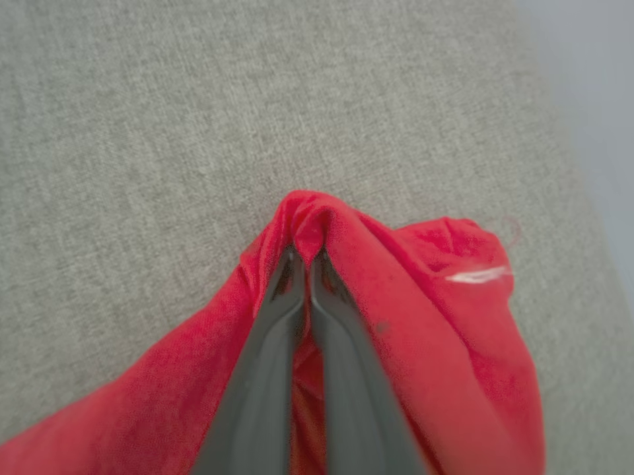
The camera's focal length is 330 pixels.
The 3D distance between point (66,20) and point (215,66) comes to 44 mm.
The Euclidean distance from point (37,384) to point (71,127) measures 71 mm.
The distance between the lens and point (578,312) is 151 mm.
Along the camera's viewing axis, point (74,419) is 81 mm out.
